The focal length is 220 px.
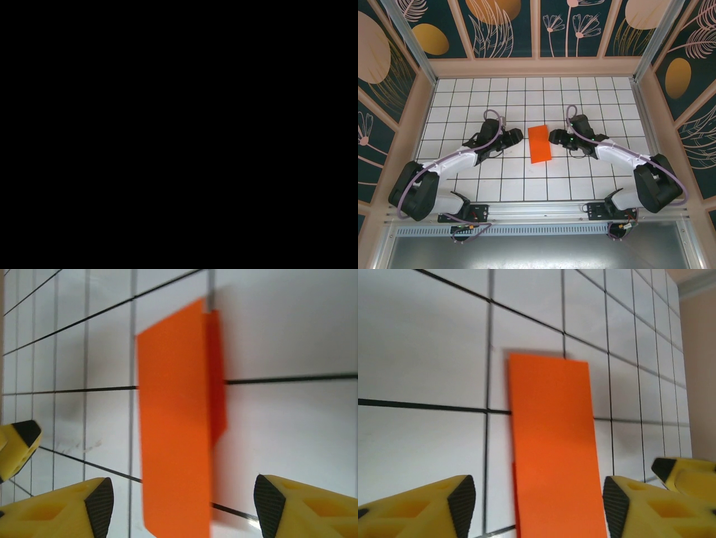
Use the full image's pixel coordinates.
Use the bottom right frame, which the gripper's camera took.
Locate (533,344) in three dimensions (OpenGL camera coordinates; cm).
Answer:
(-0.3, 6.3, -22.9)

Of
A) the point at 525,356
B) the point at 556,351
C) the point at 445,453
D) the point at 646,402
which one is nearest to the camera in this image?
the point at 445,453

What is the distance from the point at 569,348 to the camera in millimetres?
269

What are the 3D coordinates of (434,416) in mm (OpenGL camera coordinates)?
(-73, -8, -158)

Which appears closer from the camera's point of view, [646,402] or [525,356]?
[525,356]

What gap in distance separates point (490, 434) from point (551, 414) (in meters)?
0.072

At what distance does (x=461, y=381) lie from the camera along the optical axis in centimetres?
17.4

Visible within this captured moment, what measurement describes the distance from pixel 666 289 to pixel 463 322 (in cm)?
59.0

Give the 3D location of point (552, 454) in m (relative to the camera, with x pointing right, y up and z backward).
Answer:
(0.017, -0.050, -0.226)

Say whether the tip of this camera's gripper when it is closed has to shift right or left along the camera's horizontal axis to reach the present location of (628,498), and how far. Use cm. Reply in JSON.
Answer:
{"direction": "right", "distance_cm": 2.8}

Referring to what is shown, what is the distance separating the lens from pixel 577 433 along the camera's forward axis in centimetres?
24.8

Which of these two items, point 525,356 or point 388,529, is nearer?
point 388,529

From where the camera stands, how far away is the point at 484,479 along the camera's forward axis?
0.179 metres

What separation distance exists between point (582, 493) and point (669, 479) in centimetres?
9.2

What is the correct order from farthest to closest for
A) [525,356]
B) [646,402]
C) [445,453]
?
[646,402] > [525,356] > [445,453]

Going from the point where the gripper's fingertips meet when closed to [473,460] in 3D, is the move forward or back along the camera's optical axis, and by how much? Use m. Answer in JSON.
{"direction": "forward", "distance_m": 0.081}

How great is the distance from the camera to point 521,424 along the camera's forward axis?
207 millimetres

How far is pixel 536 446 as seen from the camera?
21.6 centimetres

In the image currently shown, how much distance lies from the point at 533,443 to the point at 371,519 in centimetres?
16.0

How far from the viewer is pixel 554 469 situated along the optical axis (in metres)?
0.225

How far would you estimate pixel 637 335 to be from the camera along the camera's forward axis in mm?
411

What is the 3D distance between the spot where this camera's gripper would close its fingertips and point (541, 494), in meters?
0.129

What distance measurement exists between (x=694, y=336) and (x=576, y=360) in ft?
1.894

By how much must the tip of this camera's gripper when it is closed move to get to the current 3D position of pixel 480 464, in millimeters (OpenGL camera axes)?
(-46, -14, -84)

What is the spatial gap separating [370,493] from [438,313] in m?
0.130

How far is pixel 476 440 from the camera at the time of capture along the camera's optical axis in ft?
0.584

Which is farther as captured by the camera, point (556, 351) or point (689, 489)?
point (556, 351)
